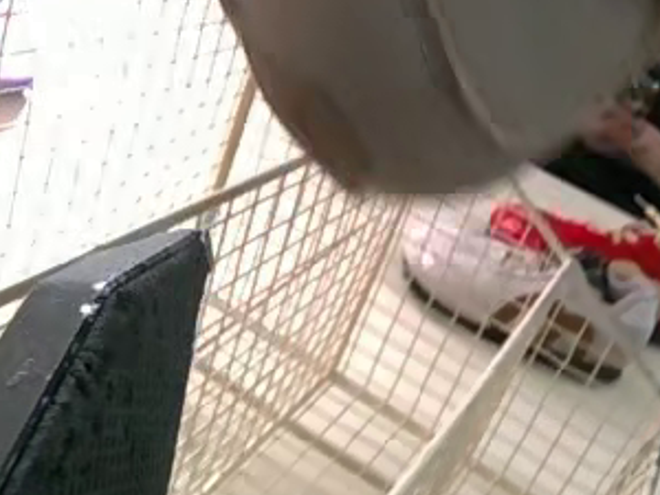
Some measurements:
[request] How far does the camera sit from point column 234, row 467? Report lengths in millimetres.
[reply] 397 mm
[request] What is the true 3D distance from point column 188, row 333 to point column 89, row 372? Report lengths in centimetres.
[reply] 2.6 cm
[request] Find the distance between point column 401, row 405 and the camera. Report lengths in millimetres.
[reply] 466 mm
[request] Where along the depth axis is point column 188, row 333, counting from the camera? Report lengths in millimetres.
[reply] 97 mm
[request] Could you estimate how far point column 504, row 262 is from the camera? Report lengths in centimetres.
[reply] 54.6 cm
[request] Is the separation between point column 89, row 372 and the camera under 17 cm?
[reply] Yes
